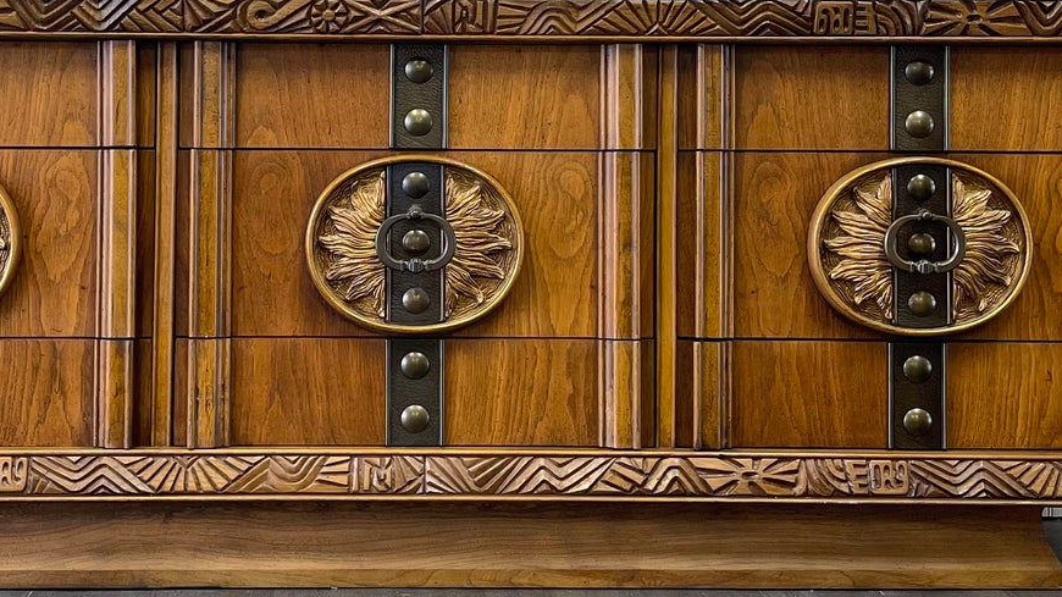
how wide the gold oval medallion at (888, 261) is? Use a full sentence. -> Edge to edge, the gold oval medallion at (888, 261) spans 0.27m.
